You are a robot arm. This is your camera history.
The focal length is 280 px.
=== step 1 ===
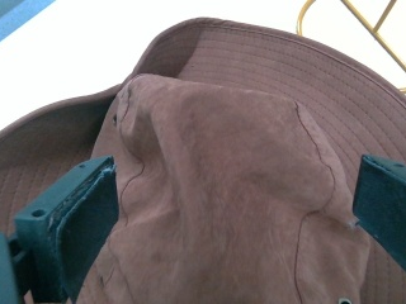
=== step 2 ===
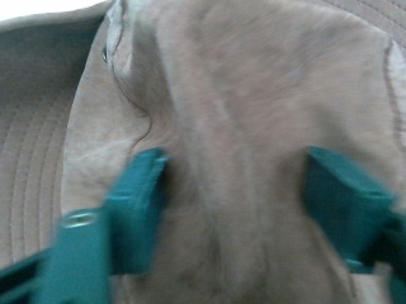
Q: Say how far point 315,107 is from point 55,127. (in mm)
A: 159 millimeters
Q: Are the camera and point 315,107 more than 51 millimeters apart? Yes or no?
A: Yes
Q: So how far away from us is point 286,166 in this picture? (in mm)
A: 98 millimeters
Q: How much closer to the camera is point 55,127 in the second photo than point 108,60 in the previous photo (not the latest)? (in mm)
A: 138 millimeters
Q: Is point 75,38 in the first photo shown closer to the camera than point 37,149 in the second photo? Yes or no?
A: No
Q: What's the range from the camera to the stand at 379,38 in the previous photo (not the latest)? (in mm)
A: 290 millimeters
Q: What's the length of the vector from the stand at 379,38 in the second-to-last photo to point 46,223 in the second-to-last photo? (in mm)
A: 348 millimeters
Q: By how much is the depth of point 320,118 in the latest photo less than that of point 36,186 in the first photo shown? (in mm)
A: 122 millimeters
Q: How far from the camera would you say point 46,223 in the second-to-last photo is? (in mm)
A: 61 millimeters
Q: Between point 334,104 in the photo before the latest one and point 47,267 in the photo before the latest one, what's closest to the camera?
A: Point 47,267 in the photo before the latest one
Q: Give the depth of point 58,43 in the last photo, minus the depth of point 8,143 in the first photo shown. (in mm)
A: -43 millimeters
